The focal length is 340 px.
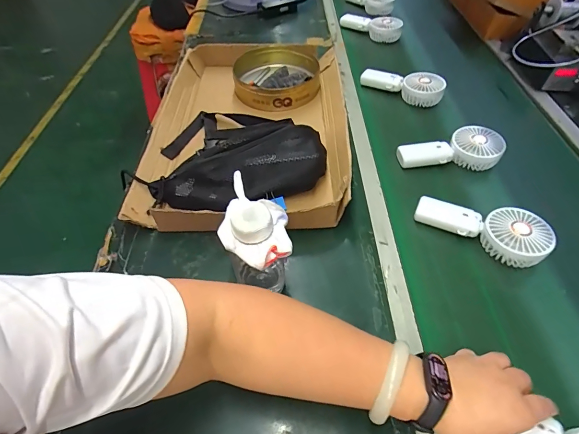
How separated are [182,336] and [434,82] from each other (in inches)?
28.34

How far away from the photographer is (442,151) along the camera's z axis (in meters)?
0.61

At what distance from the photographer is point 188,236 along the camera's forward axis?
1.665ft

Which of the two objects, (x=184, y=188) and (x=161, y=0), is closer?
(x=184, y=188)

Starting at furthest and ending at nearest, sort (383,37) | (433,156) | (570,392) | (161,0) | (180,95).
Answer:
1. (161,0)
2. (383,37)
3. (180,95)
4. (433,156)
5. (570,392)

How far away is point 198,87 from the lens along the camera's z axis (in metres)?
0.74

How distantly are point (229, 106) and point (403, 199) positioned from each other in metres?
0.41

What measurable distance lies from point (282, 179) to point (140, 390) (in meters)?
0.34

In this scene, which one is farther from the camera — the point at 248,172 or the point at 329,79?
the point at 329,79

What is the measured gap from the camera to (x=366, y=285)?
1.484 feet

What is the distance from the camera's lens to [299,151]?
0.55 m

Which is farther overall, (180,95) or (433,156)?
(180,95)

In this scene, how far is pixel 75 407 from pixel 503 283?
1.677 ft

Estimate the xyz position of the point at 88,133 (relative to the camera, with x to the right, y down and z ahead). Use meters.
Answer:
(-1.031, -0.427, 1.727)

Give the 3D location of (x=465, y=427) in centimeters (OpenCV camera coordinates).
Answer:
(15.1, 18.1, 28.9)

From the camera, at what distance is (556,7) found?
2.549ft

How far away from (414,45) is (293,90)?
1.551 ft

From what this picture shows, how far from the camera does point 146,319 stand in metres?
0.24

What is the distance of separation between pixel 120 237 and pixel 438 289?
19.08 inches

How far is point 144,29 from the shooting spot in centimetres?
125.4

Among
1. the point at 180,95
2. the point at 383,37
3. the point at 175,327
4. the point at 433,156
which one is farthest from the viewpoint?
the point at 383,37

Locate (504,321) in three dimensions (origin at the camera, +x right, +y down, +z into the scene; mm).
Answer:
(287, 140, 448)

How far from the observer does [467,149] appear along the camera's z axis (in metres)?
0.61
